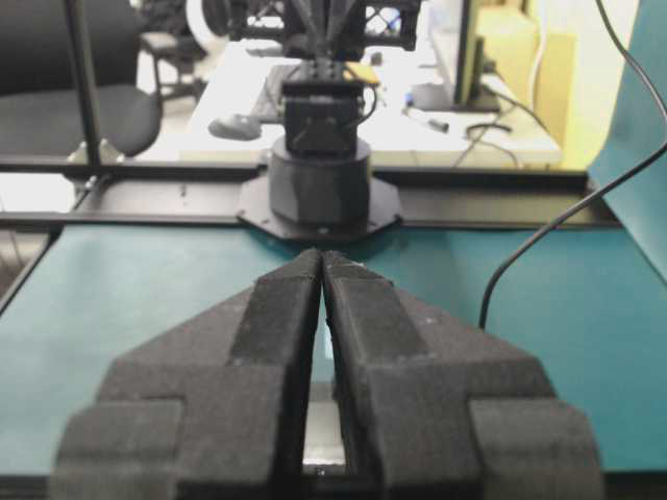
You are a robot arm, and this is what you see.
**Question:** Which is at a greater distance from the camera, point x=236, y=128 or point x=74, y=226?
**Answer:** Point x=236, y=128.

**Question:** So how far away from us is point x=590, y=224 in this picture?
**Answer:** 738 millimetres.

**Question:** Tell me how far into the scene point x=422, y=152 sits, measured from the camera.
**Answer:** 1062 millimetres.

